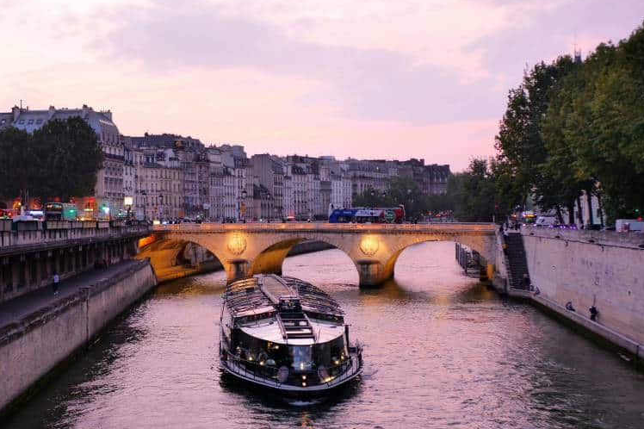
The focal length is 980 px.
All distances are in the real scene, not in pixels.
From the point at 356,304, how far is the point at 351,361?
3001 centimetres

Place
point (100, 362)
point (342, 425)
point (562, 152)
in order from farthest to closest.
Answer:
point (562, 152), point (100, 362), point (342, 425)

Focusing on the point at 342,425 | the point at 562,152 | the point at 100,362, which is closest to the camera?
the point at 342,425

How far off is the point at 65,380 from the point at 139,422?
8.07m

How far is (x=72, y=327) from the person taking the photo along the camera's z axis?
4901 cm

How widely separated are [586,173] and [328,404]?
31016mm

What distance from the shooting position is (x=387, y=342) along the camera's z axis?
5583cm

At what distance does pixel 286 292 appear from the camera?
54.6 metres

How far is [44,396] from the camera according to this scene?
4098 centimetres

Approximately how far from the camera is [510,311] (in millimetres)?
69451

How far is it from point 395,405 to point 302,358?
14.9 ft

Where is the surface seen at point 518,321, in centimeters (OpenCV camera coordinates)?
(1273, 694, 6379)

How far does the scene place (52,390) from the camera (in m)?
42.3

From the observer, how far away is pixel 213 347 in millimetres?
54773

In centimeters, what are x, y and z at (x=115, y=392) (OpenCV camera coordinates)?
(-905, 780, 4301)

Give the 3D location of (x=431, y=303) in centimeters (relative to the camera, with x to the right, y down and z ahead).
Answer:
(836, 679, 7502)

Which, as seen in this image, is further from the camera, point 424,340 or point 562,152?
point 562,152

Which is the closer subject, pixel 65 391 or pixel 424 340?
pixel 65 391

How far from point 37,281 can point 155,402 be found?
68.0ft

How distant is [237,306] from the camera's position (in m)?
51.8

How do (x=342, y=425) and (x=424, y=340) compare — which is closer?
(x=342, y=425)

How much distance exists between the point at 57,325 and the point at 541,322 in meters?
31.8

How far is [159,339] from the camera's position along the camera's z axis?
189 ft
